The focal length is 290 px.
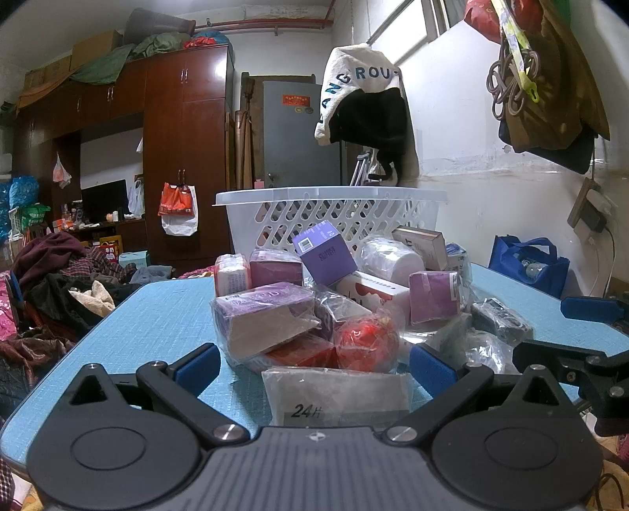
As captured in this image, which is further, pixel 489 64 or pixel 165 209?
pixel 165 209

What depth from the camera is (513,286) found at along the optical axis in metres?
0.369

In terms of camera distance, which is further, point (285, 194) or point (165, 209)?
point (165, 209)

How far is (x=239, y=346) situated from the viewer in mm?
169

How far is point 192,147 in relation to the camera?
2204 mm

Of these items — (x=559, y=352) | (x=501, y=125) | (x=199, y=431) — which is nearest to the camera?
(x=199, y=431)

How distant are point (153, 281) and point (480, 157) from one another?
1560 mm

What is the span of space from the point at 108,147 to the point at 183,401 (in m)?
3.529

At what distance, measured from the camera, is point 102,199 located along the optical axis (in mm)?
2373

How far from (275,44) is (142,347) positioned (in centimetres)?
347.8

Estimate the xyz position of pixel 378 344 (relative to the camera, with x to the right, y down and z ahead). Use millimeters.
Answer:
(38, 38, 167)

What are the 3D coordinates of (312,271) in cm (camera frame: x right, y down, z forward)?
(-0.1, -0.7, 24.9)

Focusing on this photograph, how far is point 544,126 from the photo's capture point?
0.392 m

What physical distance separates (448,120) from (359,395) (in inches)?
50.34

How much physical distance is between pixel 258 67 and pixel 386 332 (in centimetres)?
336.3

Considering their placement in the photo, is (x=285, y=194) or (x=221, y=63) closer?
(x=285, y=194)

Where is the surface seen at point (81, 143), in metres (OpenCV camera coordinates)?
(-2.668, -1.556, 2.289)

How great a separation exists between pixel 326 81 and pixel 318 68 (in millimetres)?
1862

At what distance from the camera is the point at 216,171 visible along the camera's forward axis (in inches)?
90.73

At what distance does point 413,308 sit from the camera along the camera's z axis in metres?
0.197

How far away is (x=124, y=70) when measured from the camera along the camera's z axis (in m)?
1.804

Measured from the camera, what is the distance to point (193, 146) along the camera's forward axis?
7.219ft

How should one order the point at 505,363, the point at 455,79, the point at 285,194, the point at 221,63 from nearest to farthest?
1. the point at 505,363
2. the point at 285,194
3. the point at 455,79
4. the point at 221,63
